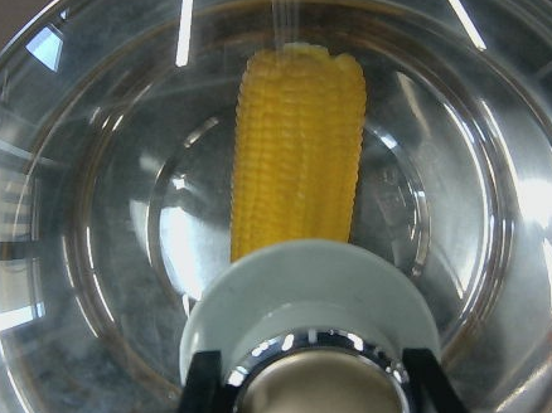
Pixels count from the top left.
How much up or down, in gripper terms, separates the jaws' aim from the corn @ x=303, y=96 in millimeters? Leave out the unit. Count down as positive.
-79

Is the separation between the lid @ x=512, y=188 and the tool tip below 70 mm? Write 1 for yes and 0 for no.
0

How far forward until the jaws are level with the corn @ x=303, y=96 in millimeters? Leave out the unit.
61

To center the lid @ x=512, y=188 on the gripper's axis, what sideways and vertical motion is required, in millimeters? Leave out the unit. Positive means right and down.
[89, -42]

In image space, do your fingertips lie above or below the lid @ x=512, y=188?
below

